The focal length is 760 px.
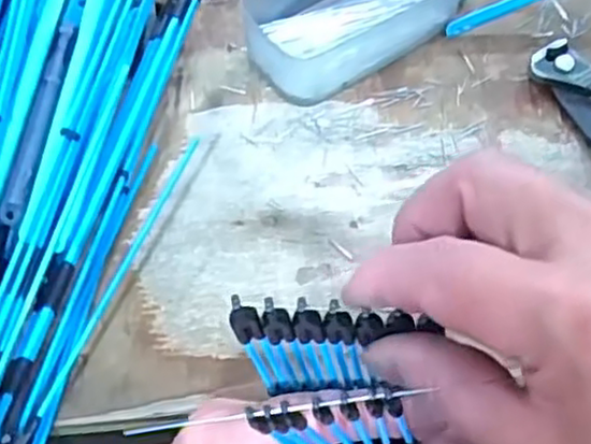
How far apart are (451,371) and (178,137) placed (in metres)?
0.233

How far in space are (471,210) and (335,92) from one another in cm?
22.1

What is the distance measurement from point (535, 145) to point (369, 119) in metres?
0.086

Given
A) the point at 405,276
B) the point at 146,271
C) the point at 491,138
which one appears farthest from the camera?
the point at 491,138

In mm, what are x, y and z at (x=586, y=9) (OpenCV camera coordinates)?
(168, -123, 428)

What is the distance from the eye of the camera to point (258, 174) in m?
0.378

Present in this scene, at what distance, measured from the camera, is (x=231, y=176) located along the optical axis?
1.239ft

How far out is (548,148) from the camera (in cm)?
38.0

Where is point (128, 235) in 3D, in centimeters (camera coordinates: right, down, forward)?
(-7.8, 0.6, 35.7)

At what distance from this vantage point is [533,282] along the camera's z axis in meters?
0.160

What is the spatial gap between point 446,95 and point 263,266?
138 millimetres

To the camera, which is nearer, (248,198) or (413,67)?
(248,198)

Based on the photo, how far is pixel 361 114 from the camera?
0.393 metres

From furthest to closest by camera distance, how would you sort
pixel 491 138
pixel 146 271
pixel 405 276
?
pixel 491 138, pixel 146 271, pixel 405 276

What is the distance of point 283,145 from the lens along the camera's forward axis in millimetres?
386

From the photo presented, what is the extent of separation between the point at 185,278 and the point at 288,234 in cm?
5.2

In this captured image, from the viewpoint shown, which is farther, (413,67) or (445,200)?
(413,67)

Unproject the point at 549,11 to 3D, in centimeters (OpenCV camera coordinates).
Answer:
(14.8, -12.2, 43.1)

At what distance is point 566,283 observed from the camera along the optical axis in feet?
0.515

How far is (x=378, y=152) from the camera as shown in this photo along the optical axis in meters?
0.382

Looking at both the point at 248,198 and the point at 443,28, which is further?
the point at 443,28

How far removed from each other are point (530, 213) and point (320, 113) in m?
0.229

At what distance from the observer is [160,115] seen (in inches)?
15.56
